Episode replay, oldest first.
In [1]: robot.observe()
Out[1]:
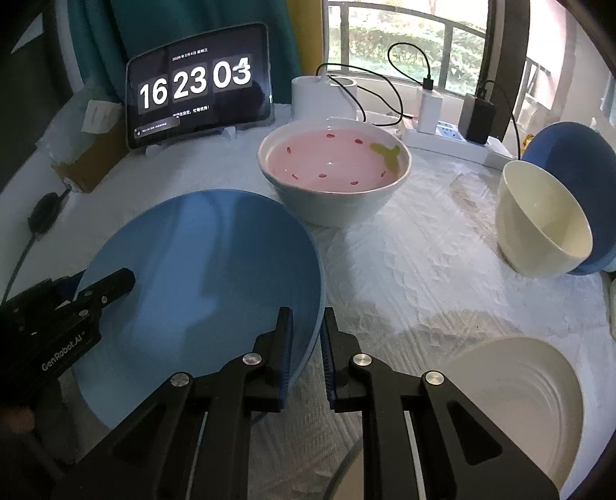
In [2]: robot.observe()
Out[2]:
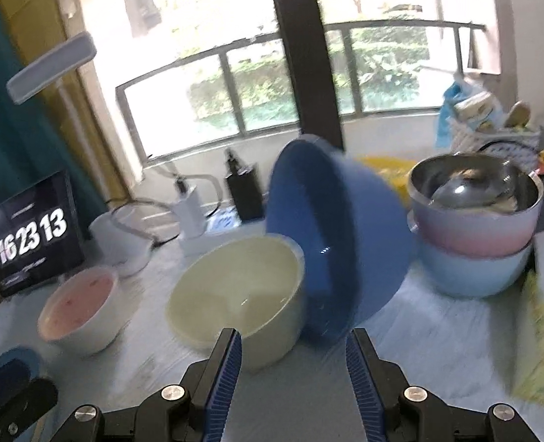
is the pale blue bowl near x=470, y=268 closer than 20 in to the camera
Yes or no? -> yes
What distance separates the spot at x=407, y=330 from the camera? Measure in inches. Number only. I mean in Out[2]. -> 8.7
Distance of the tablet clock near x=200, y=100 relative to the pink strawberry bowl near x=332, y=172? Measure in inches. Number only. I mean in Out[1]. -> 9.2
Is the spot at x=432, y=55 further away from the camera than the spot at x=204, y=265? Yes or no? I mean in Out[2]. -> yes
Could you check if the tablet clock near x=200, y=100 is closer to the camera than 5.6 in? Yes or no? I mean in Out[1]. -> no
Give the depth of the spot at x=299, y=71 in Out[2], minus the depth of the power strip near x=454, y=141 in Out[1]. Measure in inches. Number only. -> 7.7
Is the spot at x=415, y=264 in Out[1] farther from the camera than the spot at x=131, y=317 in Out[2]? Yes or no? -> no
